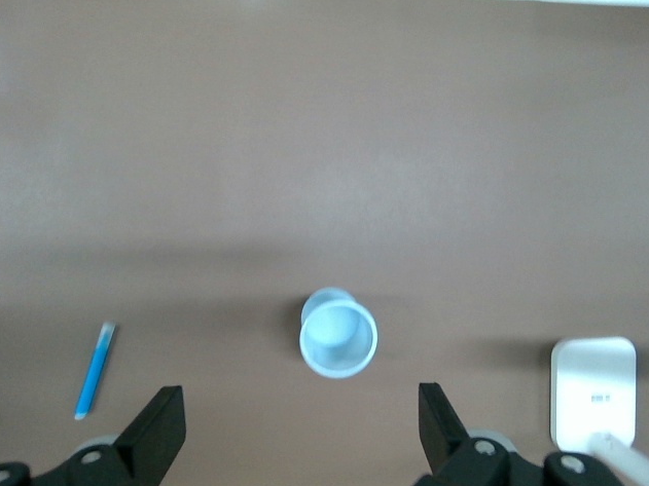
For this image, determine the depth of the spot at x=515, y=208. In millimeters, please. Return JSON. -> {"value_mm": 554}
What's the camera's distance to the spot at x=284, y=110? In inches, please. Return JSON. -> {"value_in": 21.0}
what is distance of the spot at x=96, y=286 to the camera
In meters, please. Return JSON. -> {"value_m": 0.534}
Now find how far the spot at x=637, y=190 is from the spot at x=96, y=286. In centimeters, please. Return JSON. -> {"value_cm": 76.8}
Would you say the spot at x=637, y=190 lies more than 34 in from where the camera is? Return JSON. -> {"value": false}
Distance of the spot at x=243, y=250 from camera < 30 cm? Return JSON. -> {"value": false}
